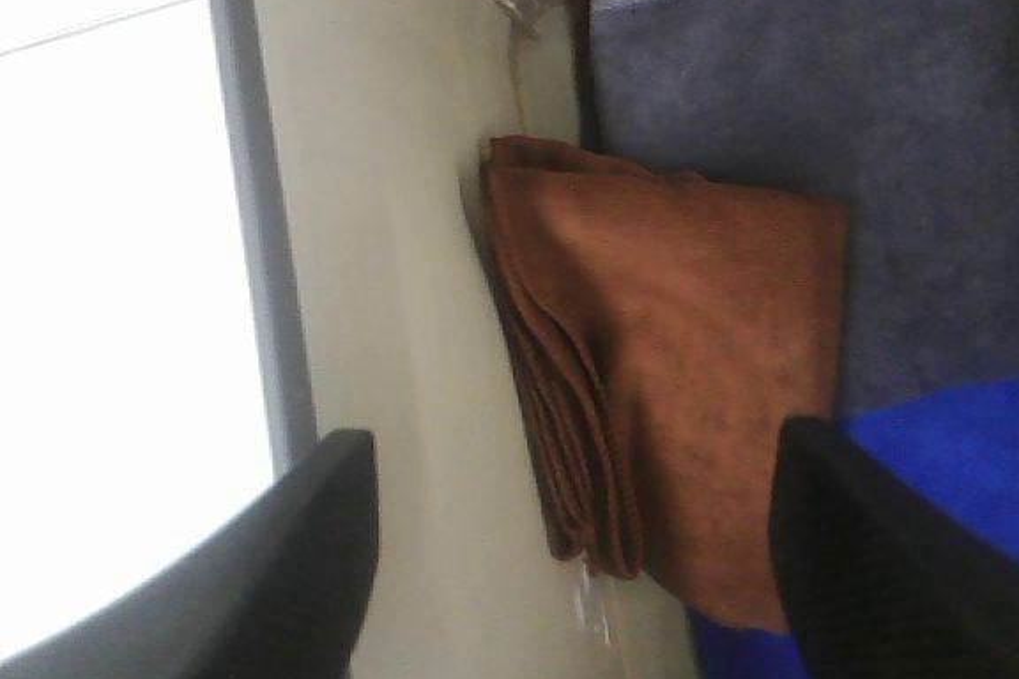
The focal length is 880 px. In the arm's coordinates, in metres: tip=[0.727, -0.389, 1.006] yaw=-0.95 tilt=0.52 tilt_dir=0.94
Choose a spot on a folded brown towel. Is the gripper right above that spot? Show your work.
Folded brown towel: pixel (681, 388)
Where the gripper would land: (651, 420)
Error right in the image: about 0.012 m
Error up in the image: about 0.011 m
Image right, in the arm's axes = (cos(yaw), sin(yaw)) = (cos(-0.95), sin(-0.95)) = (0.582, -0.813)
Image up, in the arm's axes = (-sin(yaw), cos(yaw)) = (0.813, 0.582)
Move = error right * image right + error up * image up = 0.012 * (0.582, -0.813) + 0.011 * (0.813, 0.582) = (0.016, -0.003) m
Target = tip + move = (0.727, -0.389) + (0.016, -0.003) = (0.743, -0.392) m
Distance to move = sqrt(0.016^2 + (-0.003)^2) = 0.016 m
Lined up (within 0.02 m)? 0.016 < 0.02, so yes
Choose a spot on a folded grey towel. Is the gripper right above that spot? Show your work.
Folded grey towel: pixel (832, 98)
Where the gripper would land: (651, 420)
Error right in the image: about 0.067 m
Error up in the image: about 0.117 m
Image right, in the arm's axes = (cos(yaw), sin(yaw)) = (cos(-0.95), sin(-0.95)) = (0.582, -0.813)
Image up, in the arm's axes = (-sin(yaw), cos(yaw)) = (0.813, 0.582)
Move = error right * image right + error up * image up = 0.067 * (0.582, -0.813) + 0.117 * (0.813, 0.582) = (0.134, 0.014) m
Target = tip + move = (0.727, -0.389) + (0.134, 0.014) = (0.861, -0.375) m
Distance to move = sqrt(0.134^2 + 0.014^2) = 0.135 m
Lined up (within 0.02 m)? 0.135 >= 0.02, so no
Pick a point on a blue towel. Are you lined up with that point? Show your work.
Blue towel: pixel (989, 504)
Where the gripper would land: (651, 420)
Error right in the image: about 0.118 m
Error up in the image: about -0.030 m
Image right, in the arm's axes = (cos(yaw), sin(yaw)) = (cos(-0.95), sin(-0.95)) = (0.582, -0.813)
Image up, in the arm's axes = (-sin(yaw), cos(yaw)) = (0.813, 0.582)
Move = error right * image right + error up * image up = 0.118 * (0.582, -0.813) + (-0.030) * (0.813, 0.582) = (0.044, -0.113) m
Target = tip + move = (0.727, -0.389) + (0.044, -0.113) = (0.771, -0.502) m
Distance to move = sqrt(0.044^2 + (-0.113)^2) = 0.121 m
Lined up (within 0.02 m)? 0.121 >= 0.02, so no
